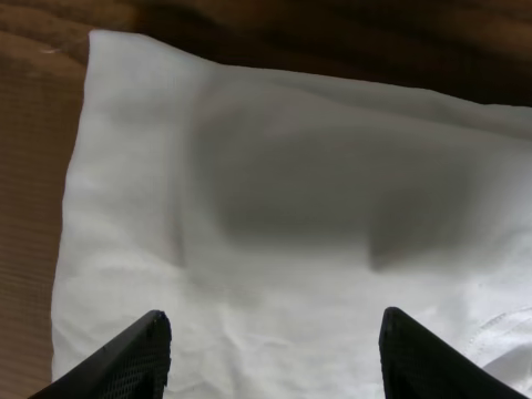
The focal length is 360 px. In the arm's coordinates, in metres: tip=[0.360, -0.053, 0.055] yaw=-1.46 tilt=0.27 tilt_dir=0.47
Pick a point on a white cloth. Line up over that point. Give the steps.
White cloth: at (292, 201)
Spot straight below the gripper: (276, 260)
Gap right in the image ≈ 0.006 m
Gap up in the image ≈ 0.025 m
Image right, in the arm's axes = (cos(yaw), sin(yaw)) = (cos(-1.46), sin(-1.46)) = (0.111, -0.994)
Image up, in the arm's axes = (-sin(yaw), cos(yaw)) = (0.994, 0.111)
Move = gap right * image right + gap up * image up = 0.006 * (0.111, -0.994) + 0.025 * (0.994, 0.111) = (0.026, -0.003) m
New position = tip + move = (0.360, -0.053) + (0.026, -0.003) = (0.386, -0.056) m
Length of the move = sqrt(0.026^2 + (-0.003)^2) = 0.026 m
Lined up to begin with (within 0.02 m)? 0.026 >= 0.02, so no
